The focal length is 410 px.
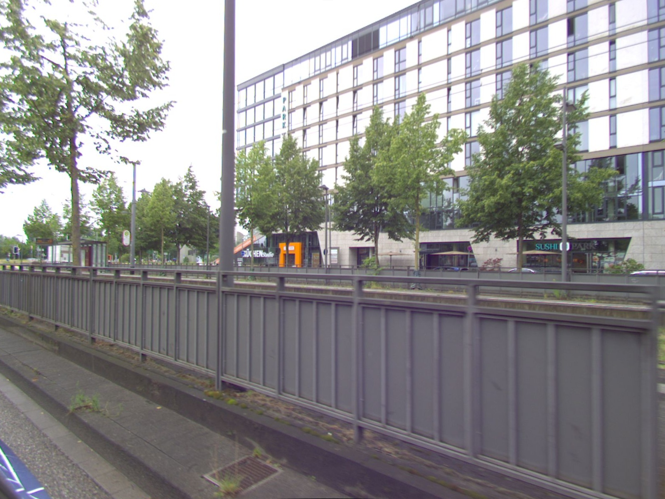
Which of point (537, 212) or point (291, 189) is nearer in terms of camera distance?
point (537, 212)

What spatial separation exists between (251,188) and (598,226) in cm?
2778

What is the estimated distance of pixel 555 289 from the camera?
500 inches

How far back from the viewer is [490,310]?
36.8 feet

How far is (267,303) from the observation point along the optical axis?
13253 millimetres

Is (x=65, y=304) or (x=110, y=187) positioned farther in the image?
(x=110, y=187)

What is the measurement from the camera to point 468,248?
3632cm

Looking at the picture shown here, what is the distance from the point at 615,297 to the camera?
39.2 ft

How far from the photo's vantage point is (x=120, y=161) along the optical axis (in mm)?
8125

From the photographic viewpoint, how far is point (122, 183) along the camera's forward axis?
104ft

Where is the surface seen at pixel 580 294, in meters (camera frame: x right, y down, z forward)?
(7.45, 1.31, 12.52)

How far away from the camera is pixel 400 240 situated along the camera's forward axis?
30.7 meters

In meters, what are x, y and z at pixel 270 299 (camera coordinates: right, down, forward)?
(-2.28, 1.79, 15.29)

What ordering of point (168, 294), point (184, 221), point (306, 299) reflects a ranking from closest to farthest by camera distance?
point (306, 299)
point (168, 294)
point (184, 221)

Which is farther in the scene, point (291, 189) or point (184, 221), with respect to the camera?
point (184, 221)

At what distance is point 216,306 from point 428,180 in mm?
8395

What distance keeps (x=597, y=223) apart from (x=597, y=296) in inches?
980

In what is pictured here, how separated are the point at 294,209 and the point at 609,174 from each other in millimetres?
22283

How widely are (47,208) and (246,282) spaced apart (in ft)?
133

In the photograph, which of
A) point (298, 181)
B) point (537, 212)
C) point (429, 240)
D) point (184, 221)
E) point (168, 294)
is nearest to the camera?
point (168, 294)

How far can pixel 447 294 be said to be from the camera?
1376 cm

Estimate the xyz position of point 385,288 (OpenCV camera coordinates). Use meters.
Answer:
(2.09, 1.50, 16.35)

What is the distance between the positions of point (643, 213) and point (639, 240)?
76.7 inches
